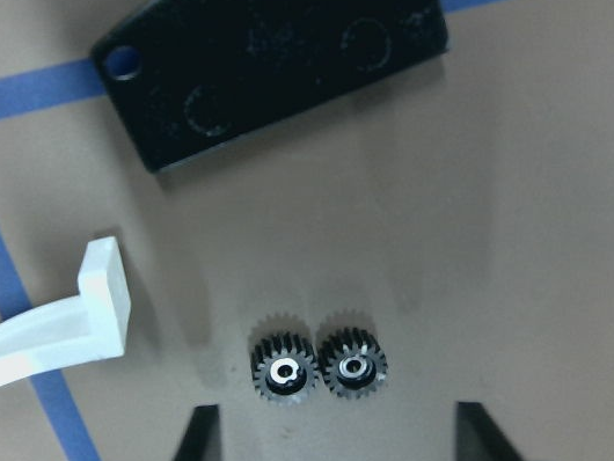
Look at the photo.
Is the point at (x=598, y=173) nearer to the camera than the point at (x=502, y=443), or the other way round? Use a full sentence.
Depth-wise, of the point at (x=502, y=443) and the point at (x=598, y=173), the nearer is the point at (x=502, y=443).
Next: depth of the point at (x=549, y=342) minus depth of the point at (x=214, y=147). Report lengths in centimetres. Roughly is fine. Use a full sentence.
The front-to-back separation from the point at (x=214, y=147) back to the point at (x=549, y=342) is 5 centimeters.
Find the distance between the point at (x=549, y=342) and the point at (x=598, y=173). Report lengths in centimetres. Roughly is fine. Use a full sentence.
A straight line from the point at (x=549, y=342) to the point at (x=598, y=173) would be 6 centimeters long.
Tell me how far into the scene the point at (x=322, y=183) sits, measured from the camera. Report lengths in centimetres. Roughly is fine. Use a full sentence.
Relative to the camera, the point at (x=322, y=183) sits at a depth of 16 centimeters.
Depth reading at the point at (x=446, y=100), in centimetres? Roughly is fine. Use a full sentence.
Seen from the camera, the point at (x=446, y=100) lies at a depth of 16 centimeters.
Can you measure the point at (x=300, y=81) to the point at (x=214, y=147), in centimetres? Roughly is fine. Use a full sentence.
In the real scene, the point at (x=300, y=81) and the point at (x=214, y=147) are separated by 3 centimeters, point to point.
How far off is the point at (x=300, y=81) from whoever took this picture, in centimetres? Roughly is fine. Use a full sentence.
The image puts the point at (x=300, y=81) at a depth of 14 centimeters.
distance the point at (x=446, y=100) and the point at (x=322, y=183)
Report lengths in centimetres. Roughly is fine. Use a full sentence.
The real-world distance between the point at (x=446, y=100) and the point at (x=322, y=183) is approximately 4 centimeters.
